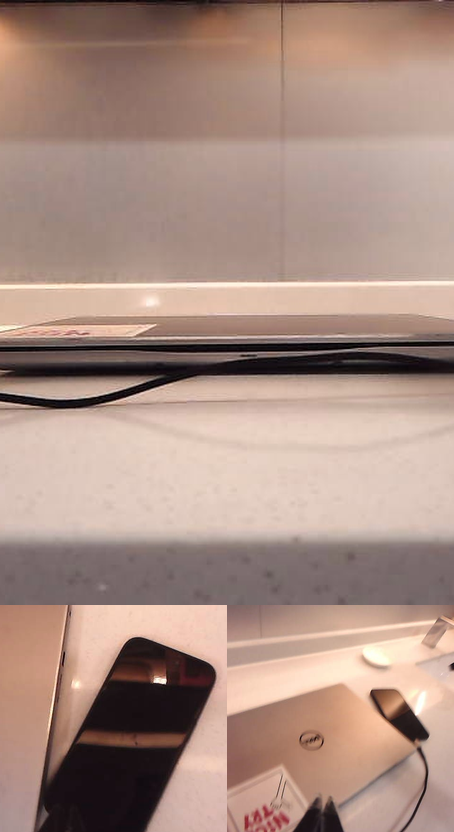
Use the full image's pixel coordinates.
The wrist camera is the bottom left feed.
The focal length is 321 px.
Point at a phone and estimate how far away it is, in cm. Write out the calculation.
Location: (134, 746)
Opposite edges: (85, 720), (174, 764)
Apparent size = √((174 − 85)² + (764 − 720)²) = 99 px
Real size ≈ 7.8 cm
Depth = focal length × real size / apparent size = 321 × 7.8 / 99 = 25.3 cm
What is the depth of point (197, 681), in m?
0.257
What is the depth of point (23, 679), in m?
0.272
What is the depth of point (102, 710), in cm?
26.5
